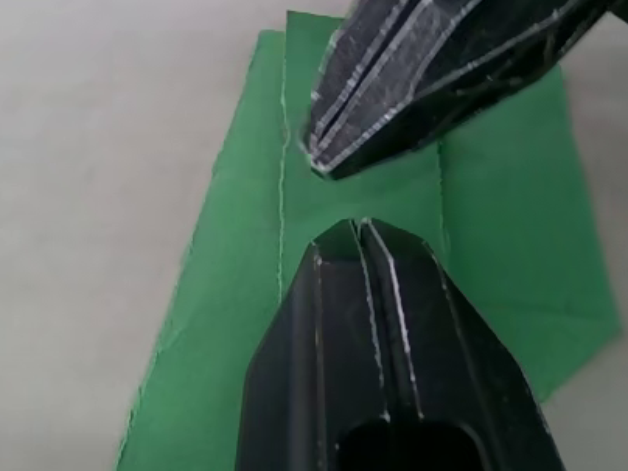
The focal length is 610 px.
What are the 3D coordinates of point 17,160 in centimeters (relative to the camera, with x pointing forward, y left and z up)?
(13.2, 6.5, 1.6)

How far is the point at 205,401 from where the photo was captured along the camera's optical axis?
0.086 m

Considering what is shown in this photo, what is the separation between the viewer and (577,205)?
0.116 meters

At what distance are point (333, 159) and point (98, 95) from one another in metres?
0.076

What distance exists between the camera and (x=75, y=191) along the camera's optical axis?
12.6cm

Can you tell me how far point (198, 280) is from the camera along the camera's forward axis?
0.335 ft

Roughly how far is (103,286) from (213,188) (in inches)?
1.06

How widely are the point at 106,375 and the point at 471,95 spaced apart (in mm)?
73

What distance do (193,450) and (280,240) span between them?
37 millimetres

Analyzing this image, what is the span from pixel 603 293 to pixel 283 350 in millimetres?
66

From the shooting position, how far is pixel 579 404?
3.80 inches

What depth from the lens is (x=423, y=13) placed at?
8.3 cm

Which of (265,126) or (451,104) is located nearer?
(451,104)

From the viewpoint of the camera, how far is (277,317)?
7.5 centimetres

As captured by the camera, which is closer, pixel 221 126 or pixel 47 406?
pixel 47 406

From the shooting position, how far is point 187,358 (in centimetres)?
9.2

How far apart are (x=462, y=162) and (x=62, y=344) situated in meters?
0.080

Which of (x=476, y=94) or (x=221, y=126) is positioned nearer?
(x=476, y=94)

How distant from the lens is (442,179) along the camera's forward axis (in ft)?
0.383

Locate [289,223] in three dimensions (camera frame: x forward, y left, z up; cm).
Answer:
(10.7, 0.4, 0.2)

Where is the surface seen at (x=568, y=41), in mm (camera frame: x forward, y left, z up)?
(84, -35, 27)
